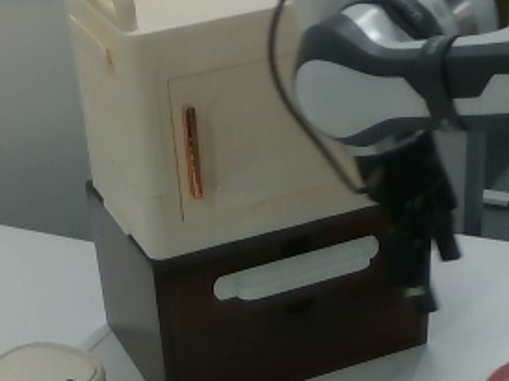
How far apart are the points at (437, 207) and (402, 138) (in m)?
0.112
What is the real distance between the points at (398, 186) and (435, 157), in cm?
4.4
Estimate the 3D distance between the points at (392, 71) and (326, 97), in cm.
6.4
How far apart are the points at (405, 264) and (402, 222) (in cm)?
4.8
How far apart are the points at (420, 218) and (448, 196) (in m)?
0.087
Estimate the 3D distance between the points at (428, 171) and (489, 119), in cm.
23.4
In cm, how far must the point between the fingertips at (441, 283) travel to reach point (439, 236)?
5.2
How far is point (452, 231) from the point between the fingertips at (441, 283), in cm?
5.5
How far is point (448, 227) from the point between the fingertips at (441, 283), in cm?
5.8
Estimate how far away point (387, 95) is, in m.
0.833
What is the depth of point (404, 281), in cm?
104.4
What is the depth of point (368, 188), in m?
1.053
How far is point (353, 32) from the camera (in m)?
0.845
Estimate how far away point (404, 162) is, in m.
1.016
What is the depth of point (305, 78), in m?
0.870
